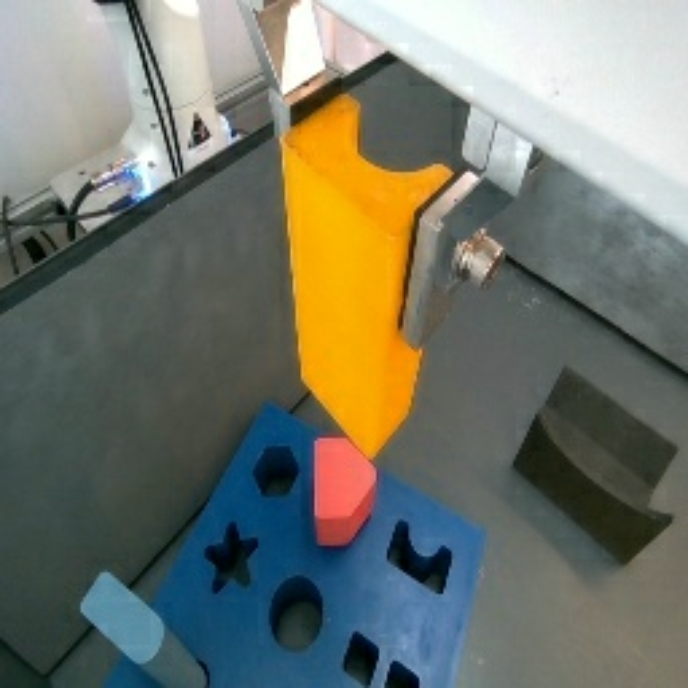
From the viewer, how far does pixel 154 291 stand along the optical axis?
1.325 feet

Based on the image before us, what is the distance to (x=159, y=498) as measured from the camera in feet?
1.316

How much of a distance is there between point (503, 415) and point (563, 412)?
0.064 meters

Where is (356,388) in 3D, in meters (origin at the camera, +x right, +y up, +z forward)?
(0.008, -0.012, 0.167)

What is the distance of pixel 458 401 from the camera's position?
1.620ft

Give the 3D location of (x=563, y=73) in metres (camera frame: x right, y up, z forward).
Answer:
(0.035, 0.032, 0.065)

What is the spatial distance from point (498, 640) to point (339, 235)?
1.156ft

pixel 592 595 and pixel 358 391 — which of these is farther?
pixel 592 595

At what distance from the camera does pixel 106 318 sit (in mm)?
381

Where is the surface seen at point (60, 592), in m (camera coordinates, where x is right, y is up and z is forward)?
(-0.235, -0.157, 0.355)

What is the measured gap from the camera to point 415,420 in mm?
481

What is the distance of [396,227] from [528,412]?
43.2 centimetres

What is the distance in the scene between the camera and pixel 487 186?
4.20 inches

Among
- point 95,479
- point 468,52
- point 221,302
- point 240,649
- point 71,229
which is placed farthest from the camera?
point 71,229

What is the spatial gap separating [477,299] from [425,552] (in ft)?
1.016

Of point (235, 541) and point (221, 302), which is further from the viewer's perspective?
point (221, 302)

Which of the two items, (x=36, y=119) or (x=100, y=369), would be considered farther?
(x=36, y=119)

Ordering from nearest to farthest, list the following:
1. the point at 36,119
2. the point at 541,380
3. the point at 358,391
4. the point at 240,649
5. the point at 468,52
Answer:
the point at 468,52 < the point at 358,391 < the point at 240,649 < the point at 541,380 < the point at 36,119

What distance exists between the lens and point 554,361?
52.4 cm

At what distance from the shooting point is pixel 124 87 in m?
0.835

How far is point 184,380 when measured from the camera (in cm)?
41.6

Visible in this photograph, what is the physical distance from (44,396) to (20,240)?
18.17 inches

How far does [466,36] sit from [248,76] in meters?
1.071
